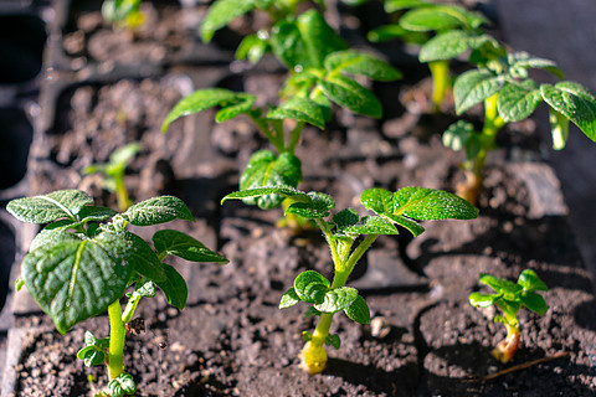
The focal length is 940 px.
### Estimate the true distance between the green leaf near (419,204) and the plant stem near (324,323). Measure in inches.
2.0 inches

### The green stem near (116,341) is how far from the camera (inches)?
11.7 inches

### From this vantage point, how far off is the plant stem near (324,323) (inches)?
12.1 inches

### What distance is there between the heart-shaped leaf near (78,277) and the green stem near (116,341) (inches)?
1.8 inches

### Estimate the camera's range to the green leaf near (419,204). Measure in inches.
11.5 inches

